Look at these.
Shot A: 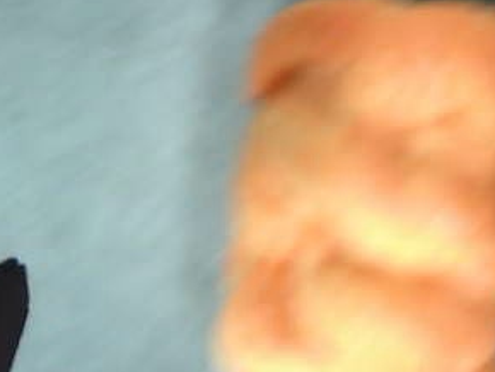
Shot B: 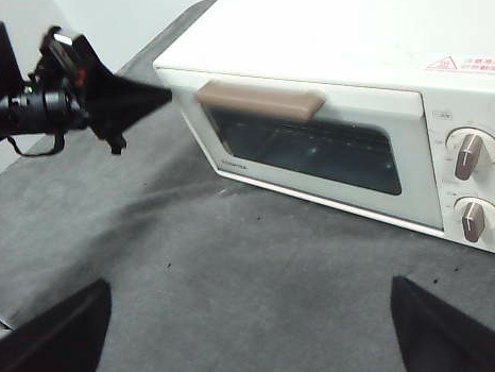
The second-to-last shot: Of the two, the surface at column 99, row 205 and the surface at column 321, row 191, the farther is the surface at column 99, row 205.
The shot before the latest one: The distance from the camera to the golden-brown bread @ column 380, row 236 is 12.4 centimeters.
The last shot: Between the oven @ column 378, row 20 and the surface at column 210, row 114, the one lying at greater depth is the surface at column 210, row 114.
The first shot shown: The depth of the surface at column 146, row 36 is 18.1 centimeters.
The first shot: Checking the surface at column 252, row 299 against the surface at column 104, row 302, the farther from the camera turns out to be the surface at column 104, row 302.
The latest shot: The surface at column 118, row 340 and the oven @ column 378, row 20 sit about 42.6 centimeters from each other.
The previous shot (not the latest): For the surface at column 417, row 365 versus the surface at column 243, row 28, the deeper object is the surface at column 243, row 28.
